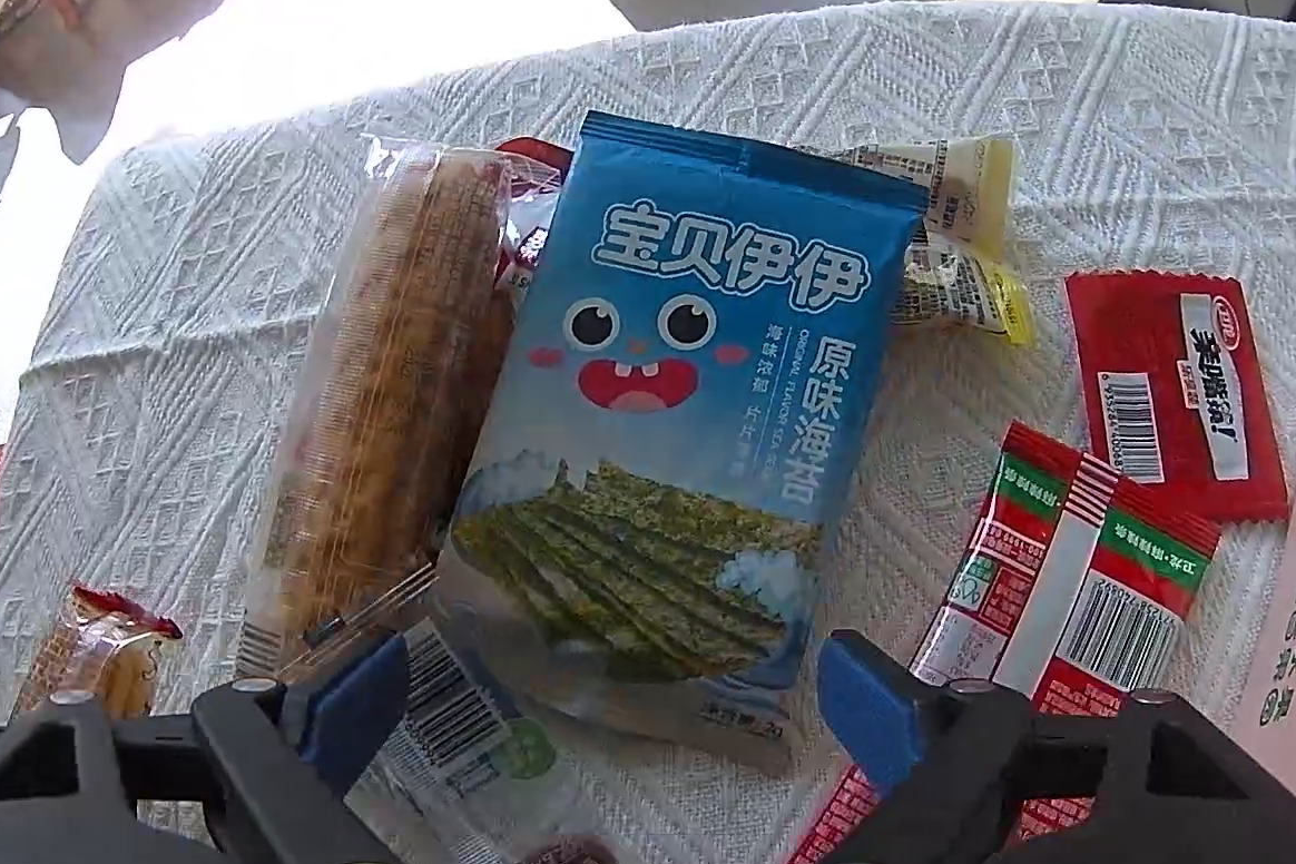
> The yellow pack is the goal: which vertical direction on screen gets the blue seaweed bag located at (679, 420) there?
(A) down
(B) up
(B) up
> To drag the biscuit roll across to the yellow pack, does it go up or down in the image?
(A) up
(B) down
(A) up
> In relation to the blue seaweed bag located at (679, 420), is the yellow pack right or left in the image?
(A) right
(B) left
(A) right
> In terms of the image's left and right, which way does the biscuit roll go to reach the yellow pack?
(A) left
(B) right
(B) right
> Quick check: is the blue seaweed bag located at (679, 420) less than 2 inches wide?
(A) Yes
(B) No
(B) No
